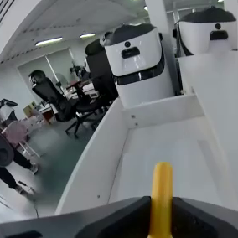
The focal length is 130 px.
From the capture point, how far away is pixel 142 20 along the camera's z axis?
526.5cm

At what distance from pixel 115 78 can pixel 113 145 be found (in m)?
1.112

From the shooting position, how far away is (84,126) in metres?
2.415

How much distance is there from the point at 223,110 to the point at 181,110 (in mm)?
196

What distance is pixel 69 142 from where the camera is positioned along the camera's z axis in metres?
2.162

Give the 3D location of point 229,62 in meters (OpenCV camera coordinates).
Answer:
(0.400, -0.243, 0.353)

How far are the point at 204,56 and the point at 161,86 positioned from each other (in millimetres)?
693

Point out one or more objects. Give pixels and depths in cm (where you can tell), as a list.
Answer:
- drawer floor (168,153): 28.6 cm
- screwdriver (160,233)

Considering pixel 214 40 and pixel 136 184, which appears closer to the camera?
pixel 136 184

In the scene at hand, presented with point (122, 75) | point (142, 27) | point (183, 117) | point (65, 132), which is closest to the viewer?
point (183, 117)

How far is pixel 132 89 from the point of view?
4.206 ft

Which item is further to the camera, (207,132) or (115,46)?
(115,46)

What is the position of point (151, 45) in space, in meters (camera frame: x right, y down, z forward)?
(0.250, -0.666, 1.059)

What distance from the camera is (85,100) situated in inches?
76.91

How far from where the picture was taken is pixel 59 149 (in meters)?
2.124

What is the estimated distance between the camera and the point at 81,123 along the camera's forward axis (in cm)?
233.3

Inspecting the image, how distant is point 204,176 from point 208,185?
0.022 m

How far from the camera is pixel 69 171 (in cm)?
151.7
